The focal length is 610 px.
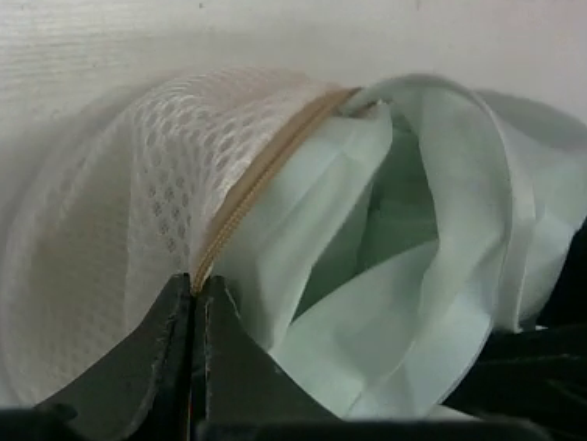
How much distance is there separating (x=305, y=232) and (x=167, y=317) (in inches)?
1.53

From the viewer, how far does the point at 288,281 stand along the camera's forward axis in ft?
0.439

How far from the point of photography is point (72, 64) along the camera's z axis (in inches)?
7.88

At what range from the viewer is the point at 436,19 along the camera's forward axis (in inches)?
12.94

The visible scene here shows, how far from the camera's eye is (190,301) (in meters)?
0.125

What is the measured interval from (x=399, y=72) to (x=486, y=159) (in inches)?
6.82

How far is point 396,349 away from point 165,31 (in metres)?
0.146

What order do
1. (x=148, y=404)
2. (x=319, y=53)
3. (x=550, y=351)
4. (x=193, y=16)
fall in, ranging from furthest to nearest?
1. (x=319, y=53)
2. (x=193, y=16)
3. (x=550, y=351)
4. (x=148, y=404)

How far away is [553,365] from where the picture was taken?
0.156 m

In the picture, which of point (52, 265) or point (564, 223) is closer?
point (564, 223)

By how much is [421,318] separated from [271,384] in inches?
2.65

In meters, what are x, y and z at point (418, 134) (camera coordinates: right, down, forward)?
(0.032, -0.022, 0.159)

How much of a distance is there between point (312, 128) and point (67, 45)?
0.344ft

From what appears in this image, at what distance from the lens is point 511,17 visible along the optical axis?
0.376 metres

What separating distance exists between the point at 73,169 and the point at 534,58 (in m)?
0.320

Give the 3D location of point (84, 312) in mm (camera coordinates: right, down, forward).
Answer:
(-62, 27, 179)

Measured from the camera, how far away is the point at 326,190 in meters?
0.141

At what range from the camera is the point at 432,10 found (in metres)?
0.325

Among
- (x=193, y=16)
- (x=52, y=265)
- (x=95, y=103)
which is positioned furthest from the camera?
(x=193, y=16)

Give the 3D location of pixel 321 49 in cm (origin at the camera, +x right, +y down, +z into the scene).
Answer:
(1.3, -7.8, 27.6)

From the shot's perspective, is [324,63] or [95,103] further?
[324,63]

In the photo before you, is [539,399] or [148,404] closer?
[148,404]

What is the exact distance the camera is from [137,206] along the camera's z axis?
0.152 metres
